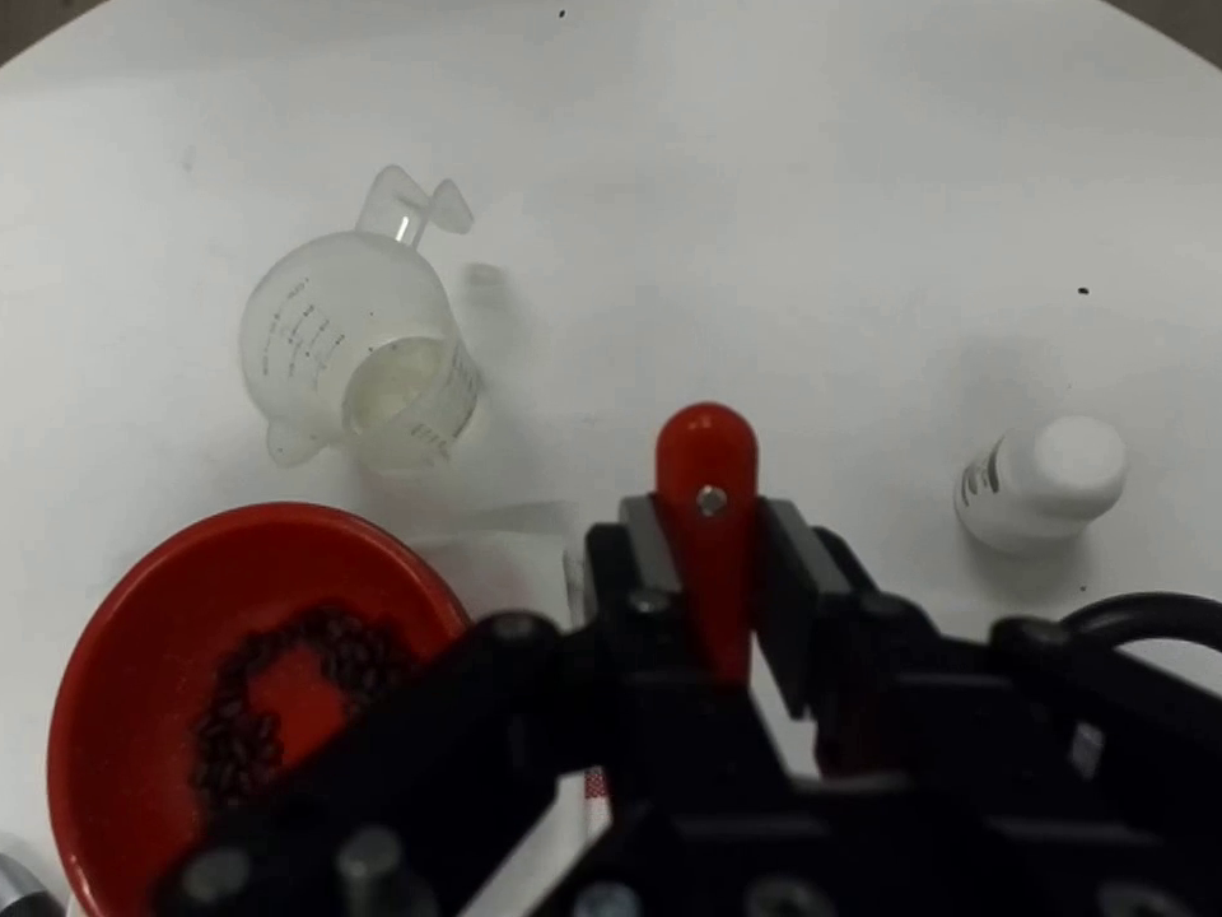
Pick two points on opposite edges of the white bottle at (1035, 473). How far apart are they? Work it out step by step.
Physical size ≈ 4.2 cm
Edge pixels: (1004, 436), (1081, 529)
Size in pixels = √((1081 − 1004)² + (529 − 436)²) = 121 px
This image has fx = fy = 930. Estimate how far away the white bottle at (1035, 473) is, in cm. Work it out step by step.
Depth = focal length × physical size / size in pixels = 930 × 4.2 / 121 = 32.3 cm
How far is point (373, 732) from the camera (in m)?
0.10
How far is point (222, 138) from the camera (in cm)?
47.9
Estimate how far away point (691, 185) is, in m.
0.42
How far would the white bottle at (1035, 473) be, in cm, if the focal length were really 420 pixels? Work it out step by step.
Depth = focal length × physical size / size in pixels = 420 × 4.2 / 121 = 14.6 cm
